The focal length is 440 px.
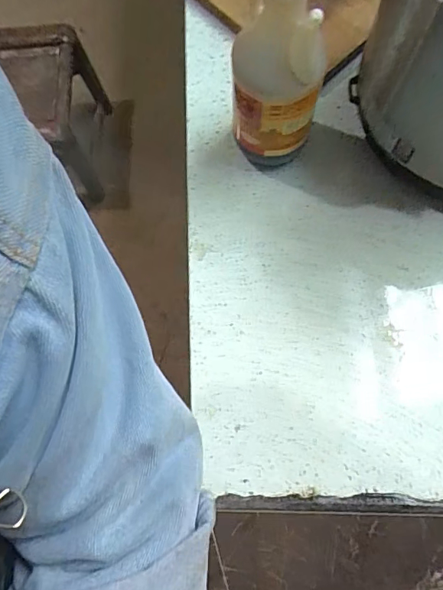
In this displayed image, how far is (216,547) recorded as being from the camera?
386 millimetres

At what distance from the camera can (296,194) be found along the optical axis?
500mm

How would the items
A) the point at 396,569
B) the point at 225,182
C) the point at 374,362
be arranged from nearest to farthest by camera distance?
the point at 396,569 < the point at 374,362 < the point at 225,182

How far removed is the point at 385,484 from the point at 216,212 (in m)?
0.326

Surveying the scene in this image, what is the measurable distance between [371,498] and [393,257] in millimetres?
245

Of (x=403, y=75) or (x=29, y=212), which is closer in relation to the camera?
(x=29, y=212)

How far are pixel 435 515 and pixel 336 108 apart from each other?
43.4 centimetres

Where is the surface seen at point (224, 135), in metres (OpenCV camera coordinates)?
(0.004, -0.180, 0.509)

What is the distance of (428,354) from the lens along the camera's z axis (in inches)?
17.55

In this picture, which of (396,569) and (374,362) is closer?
(396,569)

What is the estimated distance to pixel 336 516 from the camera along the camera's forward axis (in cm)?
39.2

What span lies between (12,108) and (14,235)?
0.143 feet

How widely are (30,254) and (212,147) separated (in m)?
0.410

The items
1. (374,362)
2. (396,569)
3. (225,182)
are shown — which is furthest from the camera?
(225,182)

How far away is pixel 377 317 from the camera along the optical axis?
1.499 ft

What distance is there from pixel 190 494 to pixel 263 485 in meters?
0.223

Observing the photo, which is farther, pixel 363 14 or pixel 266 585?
pixel 363 14

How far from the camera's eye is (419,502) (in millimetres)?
404

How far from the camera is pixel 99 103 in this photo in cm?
149.2

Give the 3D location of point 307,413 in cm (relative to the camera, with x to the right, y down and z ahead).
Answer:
(8.5, 11.7, 43.3)

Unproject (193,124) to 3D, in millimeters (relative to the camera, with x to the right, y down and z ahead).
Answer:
(-32, -202, 533)

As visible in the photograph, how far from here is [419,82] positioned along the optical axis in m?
0.392

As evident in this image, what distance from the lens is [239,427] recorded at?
43.3 cm
